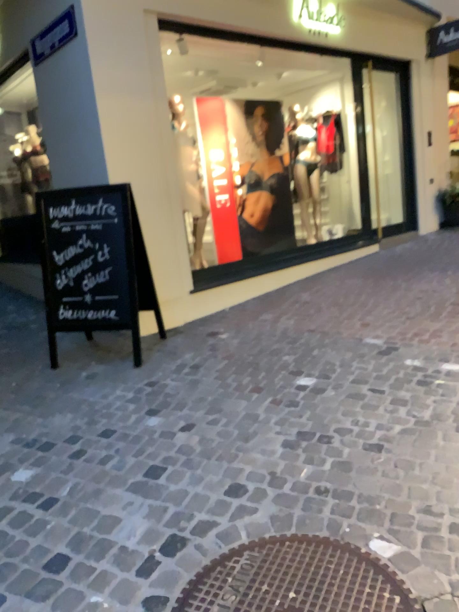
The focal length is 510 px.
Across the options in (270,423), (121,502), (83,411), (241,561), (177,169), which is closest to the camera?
(241,561)

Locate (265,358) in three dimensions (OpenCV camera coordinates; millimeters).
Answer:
(244, 392, 3385)

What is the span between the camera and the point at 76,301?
3.58m

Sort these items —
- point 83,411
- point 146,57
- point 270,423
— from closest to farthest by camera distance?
1. point 270,423
2. point 83,411
3. point 146,57

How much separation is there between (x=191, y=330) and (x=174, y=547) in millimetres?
2516

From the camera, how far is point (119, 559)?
5.82 ft

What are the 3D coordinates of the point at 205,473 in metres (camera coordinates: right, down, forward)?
(-0.10, 0.74, 2.19)

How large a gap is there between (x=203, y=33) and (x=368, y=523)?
13.4ft

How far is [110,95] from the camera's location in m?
3.89

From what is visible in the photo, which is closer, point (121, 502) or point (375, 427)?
point (121, 502)

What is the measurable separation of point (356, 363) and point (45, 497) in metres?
1.90

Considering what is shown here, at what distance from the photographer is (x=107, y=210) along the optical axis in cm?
347

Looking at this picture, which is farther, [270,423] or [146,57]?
[146,57]

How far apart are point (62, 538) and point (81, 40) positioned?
3.37 m

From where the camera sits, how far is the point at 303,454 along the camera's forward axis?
2.25 meters

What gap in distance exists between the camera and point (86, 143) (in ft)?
13.3

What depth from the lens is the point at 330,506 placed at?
190 centimetres

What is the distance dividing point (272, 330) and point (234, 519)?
2.16 meters

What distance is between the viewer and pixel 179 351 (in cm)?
372

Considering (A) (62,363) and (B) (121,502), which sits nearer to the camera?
(B) (121,502)

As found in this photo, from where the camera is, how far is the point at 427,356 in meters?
3.11

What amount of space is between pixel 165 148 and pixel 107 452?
263 cm

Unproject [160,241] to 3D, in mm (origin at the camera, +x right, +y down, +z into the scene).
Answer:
(-567, -480, 4254)
